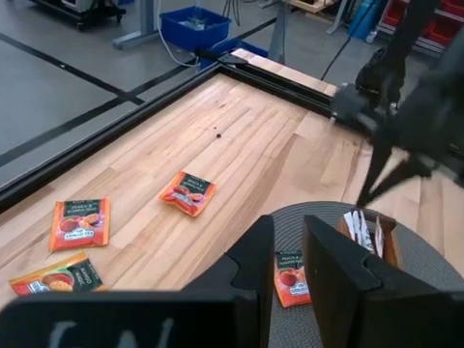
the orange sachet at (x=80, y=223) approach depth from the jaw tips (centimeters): 25.7
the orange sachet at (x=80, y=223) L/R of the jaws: left
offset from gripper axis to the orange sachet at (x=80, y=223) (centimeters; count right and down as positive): [-24.2, 13.7]
